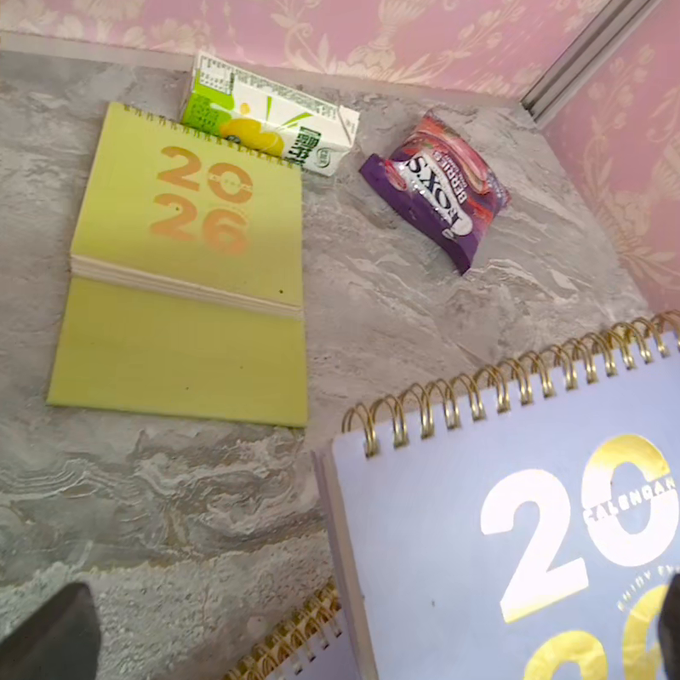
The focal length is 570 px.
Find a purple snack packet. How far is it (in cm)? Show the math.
Position in the image: (437, 180)
Opposite edges: (399, 147), (486, 229)
Apparent span = √((486 − 399)² + (229 − 147)²) = 120 px
Real span ≈ 11.1 cm
Depth = focal length × real span / apparent span = 570 × 11.1 / 120 = 52.7 cm
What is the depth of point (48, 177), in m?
0.373
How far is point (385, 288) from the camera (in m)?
0.475
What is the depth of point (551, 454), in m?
0.173
